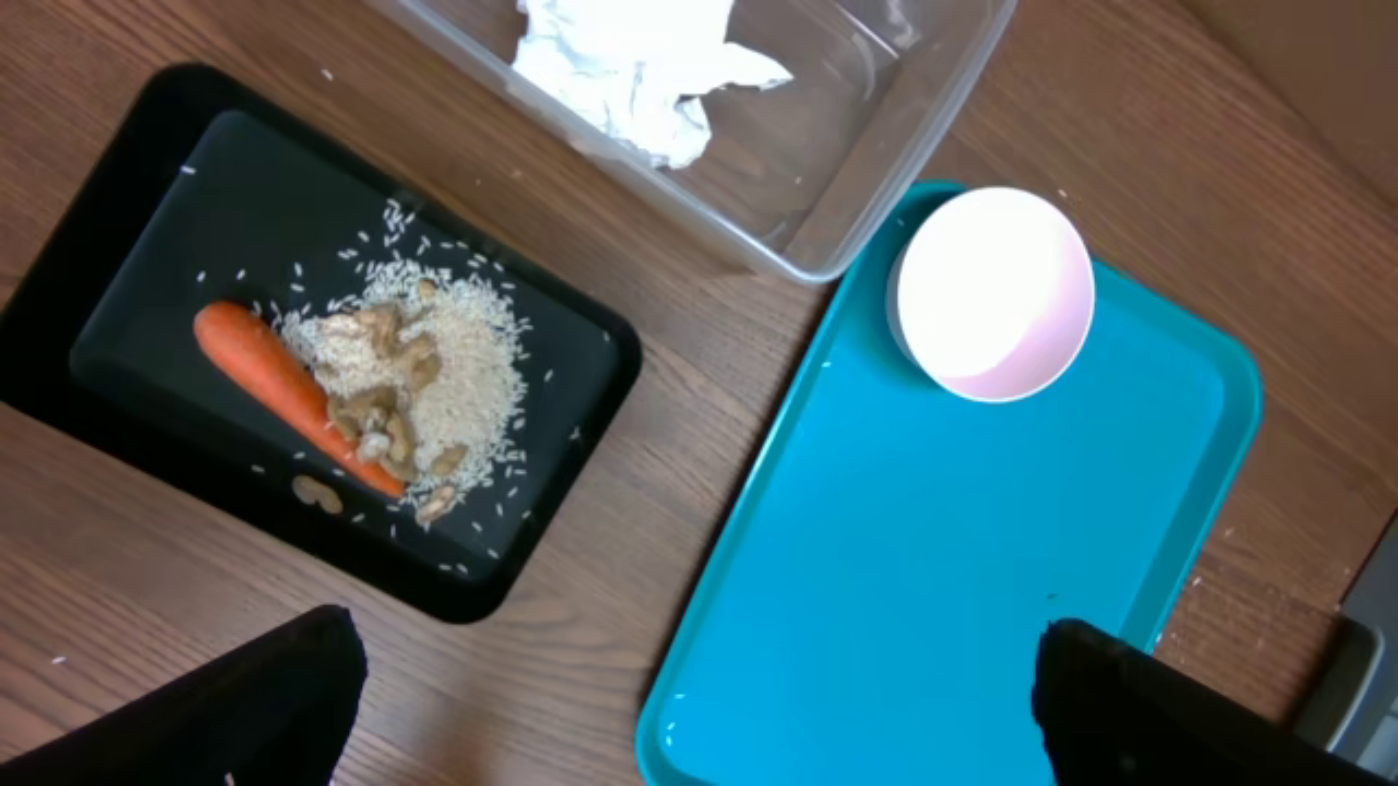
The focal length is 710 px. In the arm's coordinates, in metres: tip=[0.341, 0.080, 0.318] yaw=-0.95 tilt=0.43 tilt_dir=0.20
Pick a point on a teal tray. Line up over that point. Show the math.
Teal tray: pixel (949, 520)
Going straight down, the gripper lands at: (598, 418)
Gap right in the picture ≈ 0.224 m
Gap up in the picture ≈ -0.067 m
Picture right, in the arm's axes = (cos(yaw), sin(yaw)) = (cos(-0.95), sin(-0.95)) = (0.582, -0.813)
Picture up, in the arm's axes = (-sin(yaw), cos(yaw)) = (0.813, 0.582)
Move = gap right · picture right + gap up · picture up = 0.224 · (0.582, -0.813) + (-0.067) · (0.813, 0.582) = (0.076, -0.221) m
New position = tip + move = (0.341, 0.080) + (0.076, -0.221) = (0.417, -0.141) m
Length of the move = √(0.076² + (-0.221)²) = 0.234 m
Lined up to begin with (within 0.02 m)? 0.234 ≥ 0.02, so no
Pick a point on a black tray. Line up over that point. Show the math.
Black tray: pixel (269, 204)
Going straight down, the gripper lands at: (598, 418)
Gap right in the picture ≈ -0.174 m
Gap up in the picture ≈ 0.114 m
Picture right, in the arm's axes = (cos(yaw), sin(yaw)) = (cos(-0.95), sin(-0.95)) = (0.582, -0.813)
Picture up, in the arm's axes = (-sin(yaw), cos(yaw)) = (0.813, 0.582)
Move = gap right · picture right + gap up · picture up = -0.174 · (0.582, -0.813) + 0.114 · (0.813, 0.582) = (-0.009, 0.208) m
New position = tip + move = (0.341, 0.080) + (-0.009, 0.208) = (0.332, 0.288) m
Length of the move = √((-0.009)² + 0.208²) = 0.208 m
Lined up to begin with (within 0.02 m)? 0.208 ≥ 0.02, so no
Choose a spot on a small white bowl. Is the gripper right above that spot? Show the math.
Small white bowl: pixel (992, 291)
Going straight down, the gripper lands at: (598, 418)
Gap right in the picture ≈ 0.237 m
Gap up in the picture ≈ 0.079 m
Picture right, in the arm's axes = (cos(yaw), sin(yaw)) = (cos(-0.95), sin(-0.95)) = (0.582, -0.813)
Picture up, in the arm's axes = (-sin(yaw), cos(yaw)) = (0.813, 0.582)
Move = gap right · picture right + gap up · picture up = 0.237 · (0.582, -0.813) + 0.079 · (0.813, 0.582) = (0.202, -0.147) m
New position = tip + move = (0.341, 0.080) + (0.202, -0.147) = (0.543, -0.067) m
Length of the move = √(0.202² + (-0.147)²) = 0.250 m
Lined up (within 0.02 m)? 0.250 ≥ 0.02, so no
